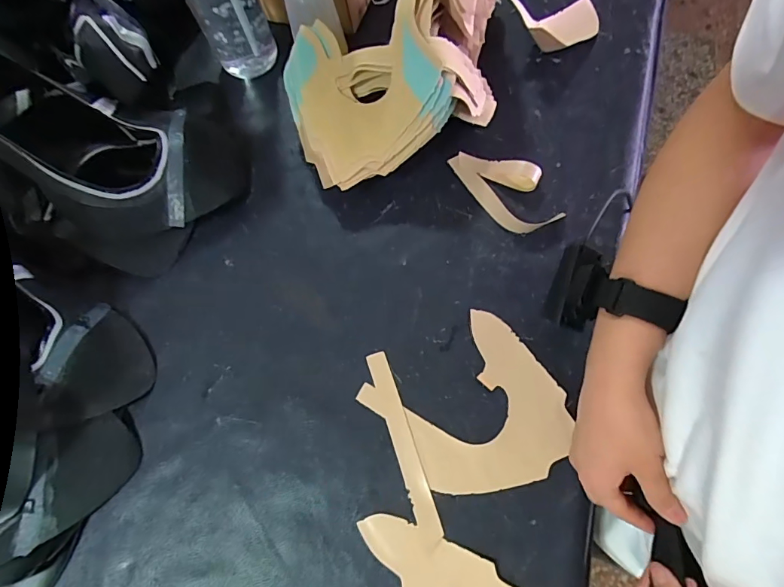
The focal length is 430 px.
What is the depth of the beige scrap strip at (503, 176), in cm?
48.8
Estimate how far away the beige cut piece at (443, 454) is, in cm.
41.5
